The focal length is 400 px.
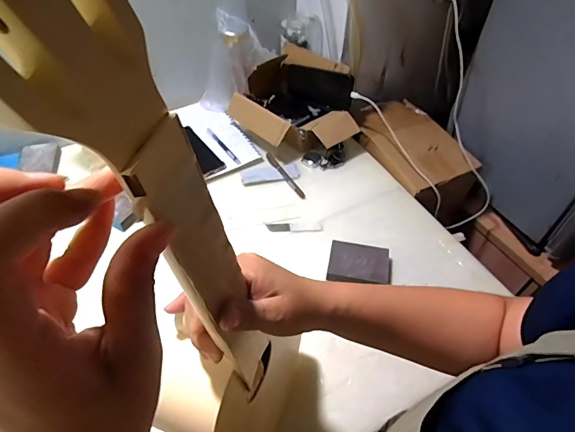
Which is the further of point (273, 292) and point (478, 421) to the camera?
point (273, 292)

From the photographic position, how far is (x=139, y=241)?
5.77 inches

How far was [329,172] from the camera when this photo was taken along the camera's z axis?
814 millimetres

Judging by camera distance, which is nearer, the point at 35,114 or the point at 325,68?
the point at 35,114

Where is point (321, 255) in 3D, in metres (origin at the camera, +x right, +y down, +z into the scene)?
(0.057, 0.068, 0.684)

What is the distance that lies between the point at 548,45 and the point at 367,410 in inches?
30.17

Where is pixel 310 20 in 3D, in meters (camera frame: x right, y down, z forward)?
(0.051, -0.432, 0.877)

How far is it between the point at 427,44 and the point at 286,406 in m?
0.770

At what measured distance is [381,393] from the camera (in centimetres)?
54.8

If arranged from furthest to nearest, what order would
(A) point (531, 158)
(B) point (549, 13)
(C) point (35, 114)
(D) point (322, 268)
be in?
(A) point (531, 158) > (B) point (549, 13) > (D) point (322, 268) > (C) point (35, 114)

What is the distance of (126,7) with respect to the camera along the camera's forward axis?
13.8cm

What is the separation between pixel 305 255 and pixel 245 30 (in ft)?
1.639

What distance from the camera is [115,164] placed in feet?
0.445

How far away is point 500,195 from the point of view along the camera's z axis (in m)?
0.910

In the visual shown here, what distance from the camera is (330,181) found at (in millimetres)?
798

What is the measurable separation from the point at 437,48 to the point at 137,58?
873 mm

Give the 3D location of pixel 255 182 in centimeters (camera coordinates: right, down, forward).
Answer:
(-6.4, -6.7, 79.6)

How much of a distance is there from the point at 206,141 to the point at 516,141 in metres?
0.683

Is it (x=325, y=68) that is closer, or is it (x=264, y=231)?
(x=264, y=231)

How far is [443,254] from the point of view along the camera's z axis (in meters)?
0.696

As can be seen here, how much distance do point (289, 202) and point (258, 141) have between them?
0.176 m

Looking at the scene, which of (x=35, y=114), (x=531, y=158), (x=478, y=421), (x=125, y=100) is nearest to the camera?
(x=35, y=114)

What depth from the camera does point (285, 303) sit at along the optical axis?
0.903ft
